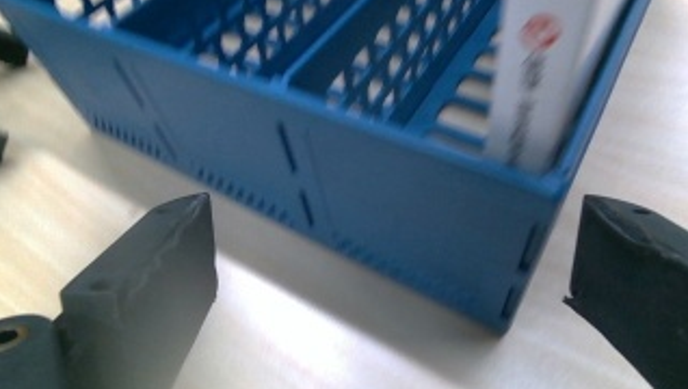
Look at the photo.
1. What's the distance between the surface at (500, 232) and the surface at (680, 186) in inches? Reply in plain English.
It's about 5.1 inches.
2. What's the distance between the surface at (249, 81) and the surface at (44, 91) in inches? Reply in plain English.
It's about 9.3 inches.
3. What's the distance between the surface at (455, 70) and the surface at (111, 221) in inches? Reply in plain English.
It's about 7.8 inches.
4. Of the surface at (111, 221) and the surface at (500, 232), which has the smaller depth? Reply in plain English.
The surface at (500, 232), it seems.
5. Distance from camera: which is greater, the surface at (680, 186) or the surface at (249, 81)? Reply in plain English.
The surface at (680, 186) is further.
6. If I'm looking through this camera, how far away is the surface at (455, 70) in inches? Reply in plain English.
Its depth is about 10.3 inches.
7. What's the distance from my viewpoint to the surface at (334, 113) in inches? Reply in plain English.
I'd estimate 5.2 inches.
